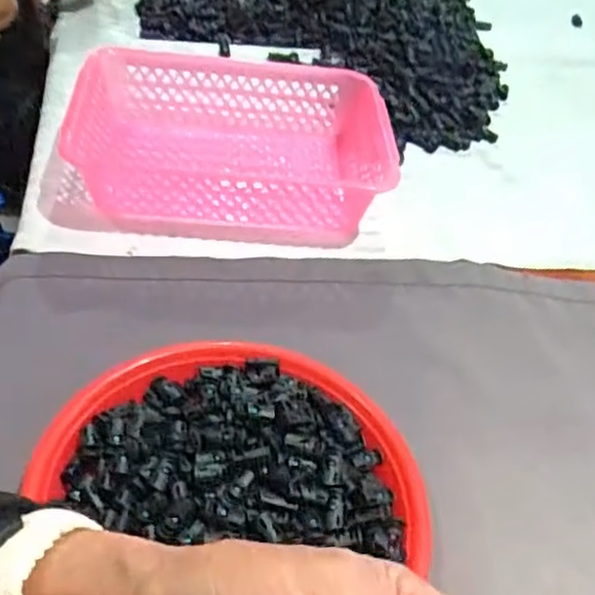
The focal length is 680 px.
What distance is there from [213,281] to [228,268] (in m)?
0.02

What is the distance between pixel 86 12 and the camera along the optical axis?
38.12 inches

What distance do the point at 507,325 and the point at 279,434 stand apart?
0.27 metres

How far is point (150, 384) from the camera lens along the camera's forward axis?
1.660 ft

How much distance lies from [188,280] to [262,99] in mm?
271

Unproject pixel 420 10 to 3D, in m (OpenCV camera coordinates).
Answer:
(0.171, -0.401, 0.988)

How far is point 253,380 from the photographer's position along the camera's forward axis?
50.3cm

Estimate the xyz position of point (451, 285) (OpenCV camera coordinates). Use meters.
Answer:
(0.143, -0.010, 0.653)

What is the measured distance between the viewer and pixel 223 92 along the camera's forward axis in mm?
778

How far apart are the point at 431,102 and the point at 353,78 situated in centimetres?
14.8

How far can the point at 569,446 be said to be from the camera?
22.14 inches

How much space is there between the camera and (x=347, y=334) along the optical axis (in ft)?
1.93

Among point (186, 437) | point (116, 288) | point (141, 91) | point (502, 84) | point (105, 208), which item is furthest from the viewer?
point (502, 84)

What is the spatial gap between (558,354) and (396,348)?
0.513ft

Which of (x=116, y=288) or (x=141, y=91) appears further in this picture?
(x=141, y=91)

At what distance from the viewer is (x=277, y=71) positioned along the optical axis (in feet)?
2.50

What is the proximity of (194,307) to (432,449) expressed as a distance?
22.9cm

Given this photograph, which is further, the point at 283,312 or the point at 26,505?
the point at 283,312

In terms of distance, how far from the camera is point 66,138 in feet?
1.94

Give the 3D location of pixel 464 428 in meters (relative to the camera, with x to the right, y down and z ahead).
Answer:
(0.134, 0.107, 0.557)

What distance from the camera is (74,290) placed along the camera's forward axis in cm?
58.6

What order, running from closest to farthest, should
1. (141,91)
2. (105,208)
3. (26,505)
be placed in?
(26,505)
(105,208)
(141,91)

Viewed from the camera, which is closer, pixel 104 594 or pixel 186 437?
pixel 104 594
